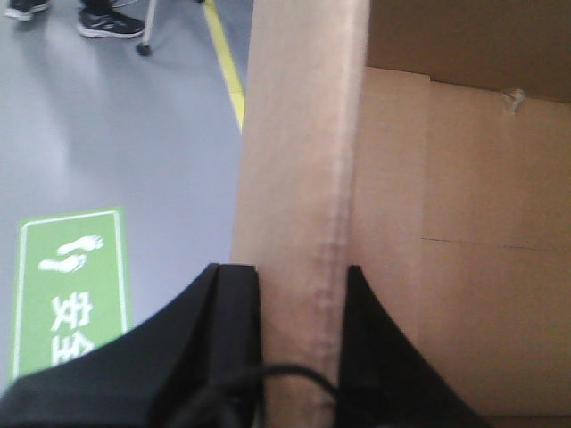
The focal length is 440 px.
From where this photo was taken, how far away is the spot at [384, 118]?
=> Close to 338 mm.
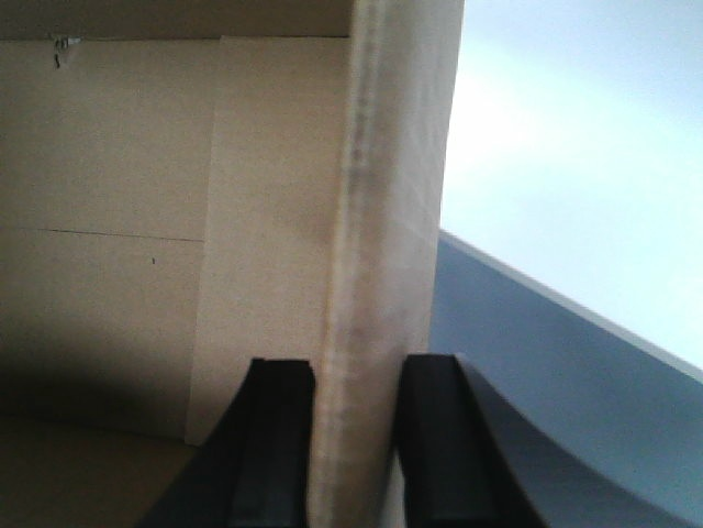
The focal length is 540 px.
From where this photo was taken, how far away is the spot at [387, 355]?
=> Close to 94 mm.
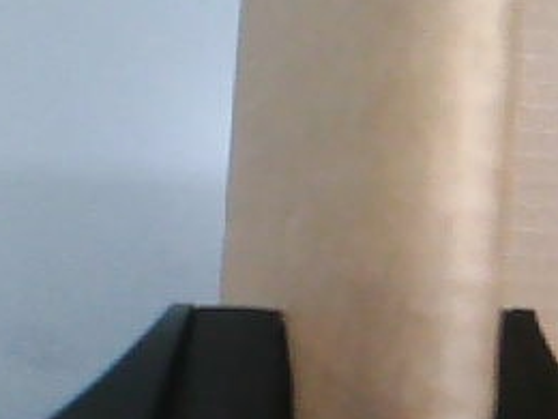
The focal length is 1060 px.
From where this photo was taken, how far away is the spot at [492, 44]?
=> Close to 81 mm.
